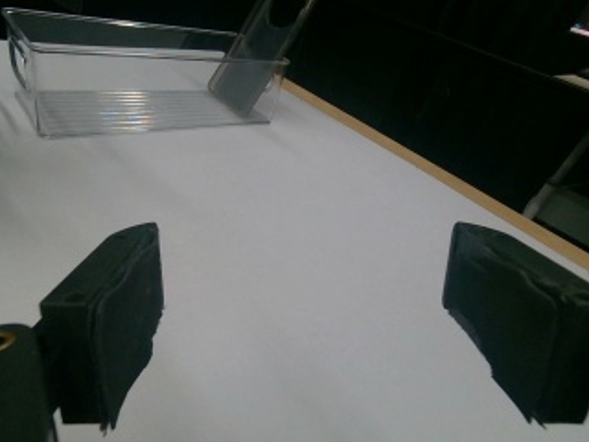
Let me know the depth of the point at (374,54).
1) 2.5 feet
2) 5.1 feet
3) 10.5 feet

2

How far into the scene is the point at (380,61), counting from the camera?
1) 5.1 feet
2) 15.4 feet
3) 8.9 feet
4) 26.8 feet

1

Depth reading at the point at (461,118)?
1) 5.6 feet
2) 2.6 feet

1

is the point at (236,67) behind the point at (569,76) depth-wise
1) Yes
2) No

2

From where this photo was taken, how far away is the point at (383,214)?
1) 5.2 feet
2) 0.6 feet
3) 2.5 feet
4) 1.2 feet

4

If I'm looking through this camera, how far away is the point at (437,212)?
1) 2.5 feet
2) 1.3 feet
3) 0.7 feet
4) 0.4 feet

2

